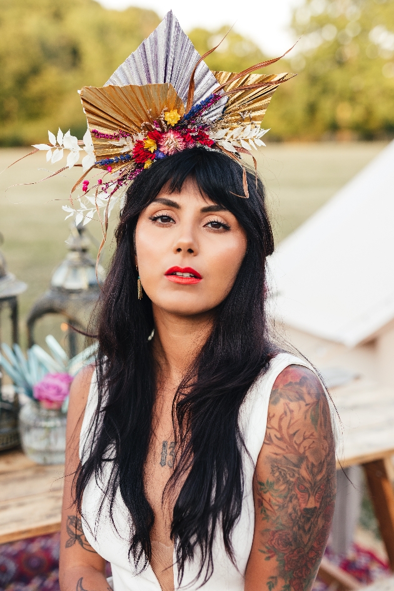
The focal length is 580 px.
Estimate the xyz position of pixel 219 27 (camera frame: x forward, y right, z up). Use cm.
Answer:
(1562, 60, 723)

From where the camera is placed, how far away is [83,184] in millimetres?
1547

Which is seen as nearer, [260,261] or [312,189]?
[260,261]

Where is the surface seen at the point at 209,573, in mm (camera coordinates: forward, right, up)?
(1427, 32, -684)

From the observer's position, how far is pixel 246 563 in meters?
1.42

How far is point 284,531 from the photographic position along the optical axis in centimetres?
134

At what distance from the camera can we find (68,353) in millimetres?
2576

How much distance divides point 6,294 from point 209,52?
55.3 inches

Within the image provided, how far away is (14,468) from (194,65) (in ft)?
5.10

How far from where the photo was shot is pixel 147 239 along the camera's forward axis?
1.48 meters

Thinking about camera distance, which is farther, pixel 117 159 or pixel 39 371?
pixel 39 371

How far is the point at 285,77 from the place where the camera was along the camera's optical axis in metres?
1.44

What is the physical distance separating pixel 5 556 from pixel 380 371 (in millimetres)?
2560

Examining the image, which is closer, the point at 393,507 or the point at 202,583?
the point at 202,583

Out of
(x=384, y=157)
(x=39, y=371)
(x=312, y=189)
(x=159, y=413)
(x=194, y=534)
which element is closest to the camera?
(x=194, y=534)

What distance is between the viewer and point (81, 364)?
2238 millimetres

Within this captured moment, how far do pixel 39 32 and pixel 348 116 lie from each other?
32.3 ft

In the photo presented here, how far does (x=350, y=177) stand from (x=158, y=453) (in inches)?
730

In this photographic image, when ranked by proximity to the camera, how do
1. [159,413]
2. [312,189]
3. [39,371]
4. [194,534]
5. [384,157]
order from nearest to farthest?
1. [194,534]
2. [159,413]
3. [39,371]
4. [384,157]
5. [312,189]

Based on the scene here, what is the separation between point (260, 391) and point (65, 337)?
4.22 feet

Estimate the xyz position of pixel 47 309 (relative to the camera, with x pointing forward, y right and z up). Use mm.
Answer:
(2420, -626, -57)

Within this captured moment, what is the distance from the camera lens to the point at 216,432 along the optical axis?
1.45 metres

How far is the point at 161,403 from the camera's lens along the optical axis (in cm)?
168
